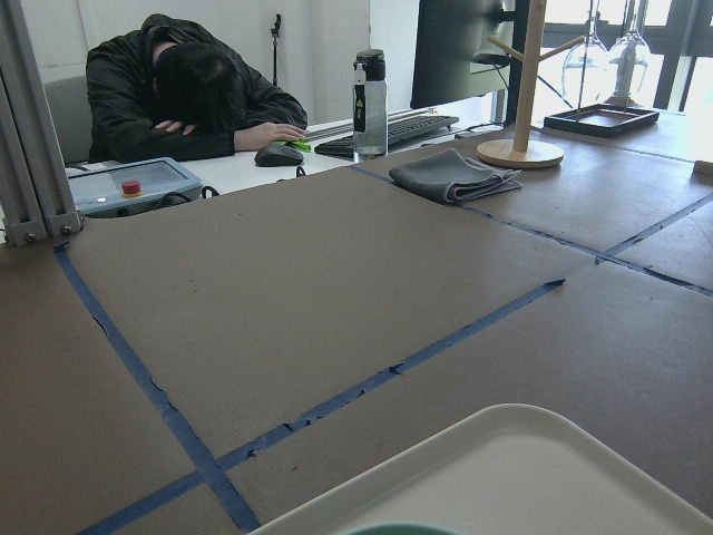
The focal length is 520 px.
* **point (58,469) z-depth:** 26.8 centimetres
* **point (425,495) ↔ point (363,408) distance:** 7.0 centimetres
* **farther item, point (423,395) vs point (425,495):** Point (423,395)
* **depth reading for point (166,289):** 44.1 centimetres
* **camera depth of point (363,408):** 30.7 centimetres
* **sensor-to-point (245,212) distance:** 60.4 centimetres
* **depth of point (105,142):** 117.3 centimetres
